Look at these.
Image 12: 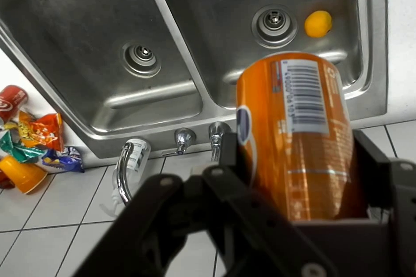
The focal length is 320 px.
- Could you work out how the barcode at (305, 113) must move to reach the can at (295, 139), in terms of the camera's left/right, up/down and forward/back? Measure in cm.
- 0.5 cm left, 1.1 cm down and 0.5 cm back
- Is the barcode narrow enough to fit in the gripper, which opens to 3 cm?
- yes
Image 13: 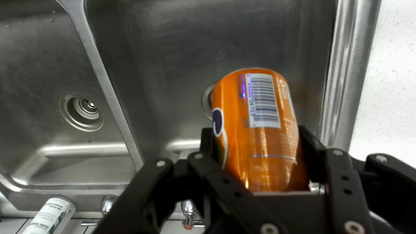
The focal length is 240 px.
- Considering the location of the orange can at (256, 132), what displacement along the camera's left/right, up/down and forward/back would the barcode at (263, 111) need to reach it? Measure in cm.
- 0.6 cm left, 1.2 cm down and 0.6 cm back
